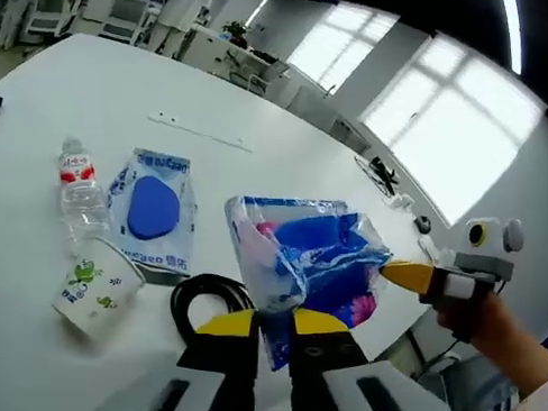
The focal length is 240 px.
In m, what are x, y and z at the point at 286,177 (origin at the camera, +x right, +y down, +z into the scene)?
(0.035, -0.076, 0.648)

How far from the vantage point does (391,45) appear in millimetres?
2533

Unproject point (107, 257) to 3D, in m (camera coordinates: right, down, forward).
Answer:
(-0.146, 0.046, 0.166)

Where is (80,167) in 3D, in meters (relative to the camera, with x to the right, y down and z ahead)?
(-0.225, -0.044, 0.204)

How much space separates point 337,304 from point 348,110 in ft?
11.021

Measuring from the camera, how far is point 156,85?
22.67 inches

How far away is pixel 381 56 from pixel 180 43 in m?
2.715

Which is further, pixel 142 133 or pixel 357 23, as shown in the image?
pixel 357 23

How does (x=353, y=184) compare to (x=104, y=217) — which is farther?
(x=353, y=184)

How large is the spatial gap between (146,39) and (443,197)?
3.675m

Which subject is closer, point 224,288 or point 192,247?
point 224,288

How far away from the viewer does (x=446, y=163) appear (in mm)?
1954

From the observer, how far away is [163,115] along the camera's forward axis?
49.3cm

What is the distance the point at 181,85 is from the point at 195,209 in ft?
1.821

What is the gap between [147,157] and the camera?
1.117 feet

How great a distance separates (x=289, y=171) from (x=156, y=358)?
59.2cm

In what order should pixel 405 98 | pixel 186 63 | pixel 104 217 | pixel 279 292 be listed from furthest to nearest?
pixel 186 63 > pixel 405 98 > pixel 104 217 > pixel 279 292

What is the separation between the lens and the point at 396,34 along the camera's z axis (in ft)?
8.039

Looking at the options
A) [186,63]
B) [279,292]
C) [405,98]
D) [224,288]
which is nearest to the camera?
[279,292]

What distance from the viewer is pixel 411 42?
89.33 inches

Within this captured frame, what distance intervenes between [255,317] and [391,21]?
14.186 ft

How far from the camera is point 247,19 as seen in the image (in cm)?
458.0

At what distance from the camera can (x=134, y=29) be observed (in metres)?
1.626
